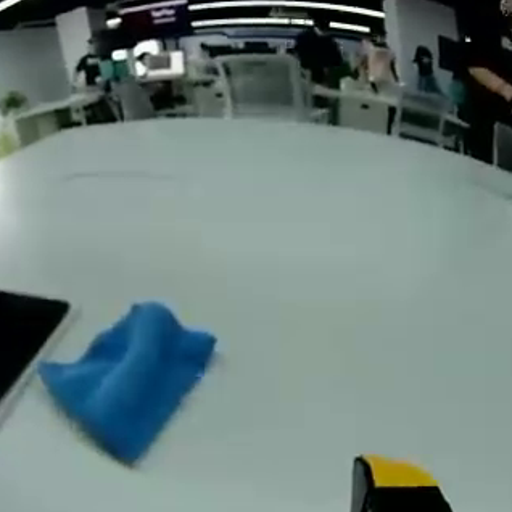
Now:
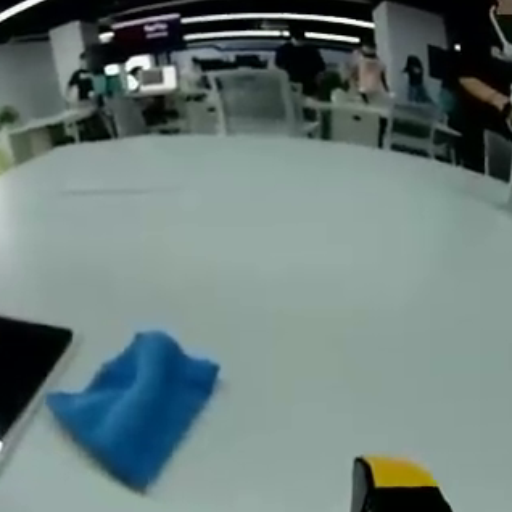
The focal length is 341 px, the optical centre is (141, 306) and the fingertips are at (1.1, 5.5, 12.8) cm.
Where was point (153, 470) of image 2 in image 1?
[145, 443]
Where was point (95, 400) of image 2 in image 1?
[87, 371]
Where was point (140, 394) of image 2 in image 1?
[134, 365]
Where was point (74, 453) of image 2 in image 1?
[65, 425]
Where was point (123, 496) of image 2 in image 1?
[112, 471]
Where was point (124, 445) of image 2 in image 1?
[116, 417]
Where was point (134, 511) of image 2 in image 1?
[123, 487]
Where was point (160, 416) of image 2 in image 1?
[153, 388]
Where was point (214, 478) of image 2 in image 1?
[209, 455]
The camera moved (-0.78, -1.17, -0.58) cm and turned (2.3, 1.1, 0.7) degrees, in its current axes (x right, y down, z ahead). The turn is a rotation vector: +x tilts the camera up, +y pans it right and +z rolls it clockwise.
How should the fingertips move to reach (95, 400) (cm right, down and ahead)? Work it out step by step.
Match in image 1: (87, 371)
Lens distortion: too large to triangulate
Depth ≈ 22.4 cm
Right of the camera = (x − centre x) × depth / focal length = (95 − 141) × 22.4 / 341 = -3.0 cm
Down from the camera = (y − centre y) × depth / focal length = (400 − 306) × 22.4 / 341 = 6.2 cm
Offset = (right, down, depth) − fingertips = (-3.0, 6.2, 22.4) − (1.1, 5.5, 12.8) = (-4.1, 0.7, 9.6) cm
Between the fingers? no
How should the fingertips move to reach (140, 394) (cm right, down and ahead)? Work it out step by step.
Match in image 1: (134, 365)
Lens distortion: too large to triangulate
Depth ≈ 22.0 cm
Right of the camera = (x − centre x) × depth / focal length = (140 − 141) × 22.0 / 341 = -0.1 cm
Down from the camera = (y − centre y) × depth / focal length = (394 − 306) × 22.0 / 341 = 5.7 cm
Offset = (right, down, depth) − fingertips = (-0.1, 5.7, 22.0) − (1.1, 5.5, 12.8) = (-1.2, 0.2, 9.2) cm
Between the fingers? no
